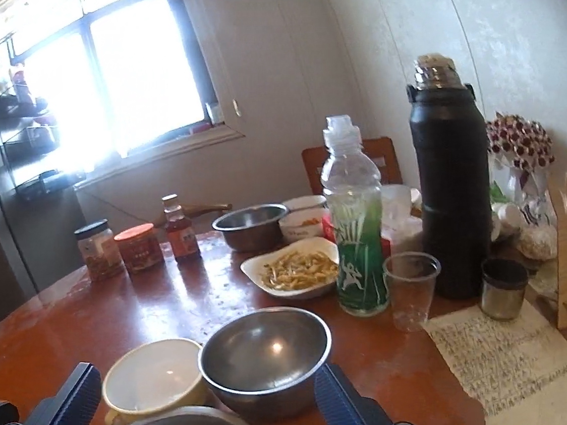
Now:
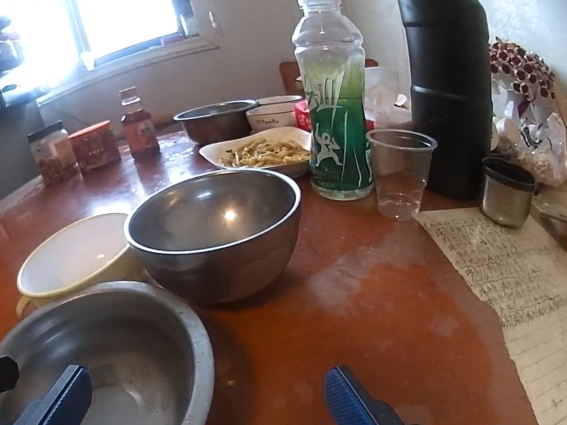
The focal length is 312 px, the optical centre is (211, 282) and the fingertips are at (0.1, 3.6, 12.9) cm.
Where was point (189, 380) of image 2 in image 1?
out of view
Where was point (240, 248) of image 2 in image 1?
[291, 389]
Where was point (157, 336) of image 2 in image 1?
out of view
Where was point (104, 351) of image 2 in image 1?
out of view
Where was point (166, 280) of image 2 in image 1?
[233, 406]
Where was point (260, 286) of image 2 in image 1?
[303, 405]
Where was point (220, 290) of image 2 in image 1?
[275, 412]
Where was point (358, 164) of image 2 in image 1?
[376, 285]
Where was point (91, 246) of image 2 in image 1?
[161, 364]
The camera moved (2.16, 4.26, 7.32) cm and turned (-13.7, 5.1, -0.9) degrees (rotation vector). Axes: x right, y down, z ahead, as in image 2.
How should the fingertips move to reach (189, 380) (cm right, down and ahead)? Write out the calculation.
In image 1: out of view, so can't triangulate
Depth by eye ≈ 13.8 cm
Right of the camera ≈ -1.0 cm
Down from the camera ≈ 4.5 cm
From the fingertips = (right, down, depth) - fingertips = (-1.0, 4.5, 13.8) - (0.1, 3.6, 12.9) = (-1.1, 0.9, 0.9) cm
Between the fingers? maybe
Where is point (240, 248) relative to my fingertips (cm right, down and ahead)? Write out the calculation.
In image 1: (291, 389)
Lens distortion: too large to triangulate
Depth by eye ≈ 15.6 cm
Right of the camera = (x - centre x) * depth / focal length = (240 - 211) * 15.6 / 312 = 1.4 cm
Down from the camera = (y - centre y) * depth / focal length = (248 - 282) * 15.6 / 312 = -1.7 cm
From the fingertips = (right, down, depth) - fingertips = (1.4, -1.7, 15.6) - (0.1, 3.6, 12.9) = (1.3, -5.3, 2.7) cm
Between the fingers? no
